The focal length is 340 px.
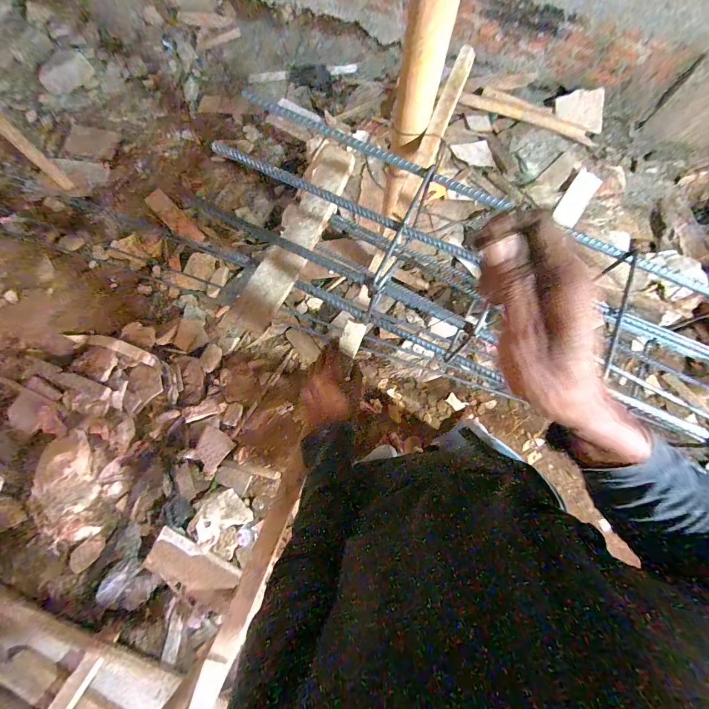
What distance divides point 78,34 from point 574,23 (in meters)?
2.384

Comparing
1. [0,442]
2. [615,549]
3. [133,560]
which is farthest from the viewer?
[0,442]

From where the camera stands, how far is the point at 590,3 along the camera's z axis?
4.365 feet

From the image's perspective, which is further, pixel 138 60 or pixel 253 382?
pixel 138 60

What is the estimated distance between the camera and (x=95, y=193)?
65.08 inches

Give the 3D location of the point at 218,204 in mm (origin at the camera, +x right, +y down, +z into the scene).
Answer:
(-659, -729, 1638)

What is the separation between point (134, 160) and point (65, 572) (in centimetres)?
181.8

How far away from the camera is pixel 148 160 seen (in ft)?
5.618

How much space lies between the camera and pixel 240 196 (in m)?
1.648

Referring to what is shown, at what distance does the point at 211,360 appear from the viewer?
1.488 metres

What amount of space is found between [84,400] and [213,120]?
149.8 cm

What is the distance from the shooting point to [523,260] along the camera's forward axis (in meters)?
0.205

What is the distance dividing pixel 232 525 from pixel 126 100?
7.206ft

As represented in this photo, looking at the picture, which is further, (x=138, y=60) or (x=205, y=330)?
(x=138, y=60)

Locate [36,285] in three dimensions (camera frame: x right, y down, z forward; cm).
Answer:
(-140.6, -30.4, 149.5)

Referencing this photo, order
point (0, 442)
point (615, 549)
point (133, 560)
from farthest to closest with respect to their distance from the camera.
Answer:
point (0, 442), point (133, 560), point (615, 549)

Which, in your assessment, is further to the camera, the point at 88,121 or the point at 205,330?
the point at 88,121

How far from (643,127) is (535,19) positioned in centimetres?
68.1

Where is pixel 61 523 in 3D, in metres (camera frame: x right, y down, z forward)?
(-1.048, 0.604, 1.210)

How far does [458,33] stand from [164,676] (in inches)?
108.01

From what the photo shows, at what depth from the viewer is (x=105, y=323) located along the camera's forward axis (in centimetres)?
147.2

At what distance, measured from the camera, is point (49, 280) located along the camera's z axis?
4.958 ft

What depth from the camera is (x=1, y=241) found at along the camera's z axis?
151.2 centimetres
